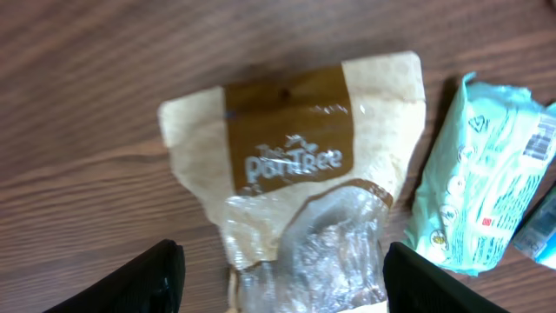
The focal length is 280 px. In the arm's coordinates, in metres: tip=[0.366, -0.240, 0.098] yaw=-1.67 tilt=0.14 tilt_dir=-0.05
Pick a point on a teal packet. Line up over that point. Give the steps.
Teal packet: pixel (491, 156)
Spot straight below the gripper: (278, 180)
Offset right in the image ≈ 0.123 m
Offset up in the image ≈ 0.013 m
Image right, in the arm's axes = (cos(yaw), sin(yaw)) = (cos(-1.67), sin(-1.67)) = (-0.099, -0.995)
Image up, in the arm's axes = (-sin(yaw), cos(yaw)) = (0.995, -0.099)
Move = offset right × image right + offset up × image up = 0.123 × (-0.099, -0.995) + 0.013 × (0.995, -0.099) = (0.001, -0.124) m
Target = tip + move = (0.366, -0.240) + (0.001, -0.124) = (0.367, -0.364) m
Length of the move = √(0.001² + (-0.124)²) = 0.124 m
Already lined up (within 0.02 m)? 0.124 ≥ 0.02, so no
